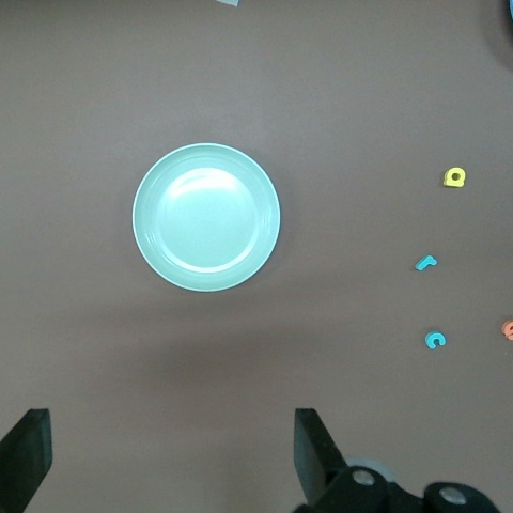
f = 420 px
The estimated width of the green plate at (207, 205) is 196mm.
Along the camera's viewing axis, the green plate at (207, 205) is 567mm out.
